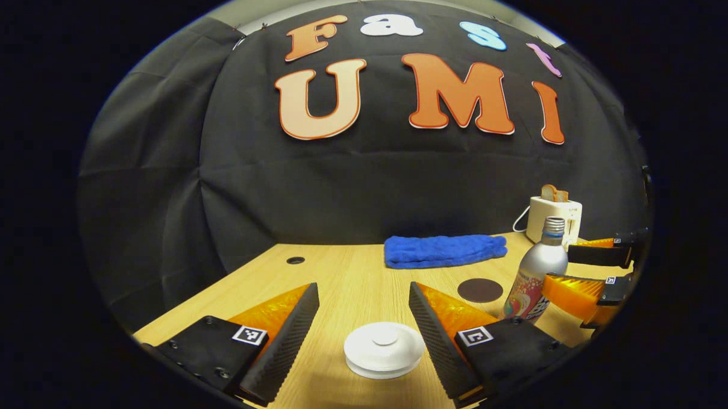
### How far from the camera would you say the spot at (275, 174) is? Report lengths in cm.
around 59.2cm

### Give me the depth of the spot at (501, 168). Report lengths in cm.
around 50.1cm

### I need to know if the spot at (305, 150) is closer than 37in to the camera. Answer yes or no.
yes

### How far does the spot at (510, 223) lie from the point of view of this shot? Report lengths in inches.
around 22.2in

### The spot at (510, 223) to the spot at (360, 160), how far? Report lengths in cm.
around 60.3cm

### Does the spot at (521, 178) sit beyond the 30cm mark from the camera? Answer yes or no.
yes

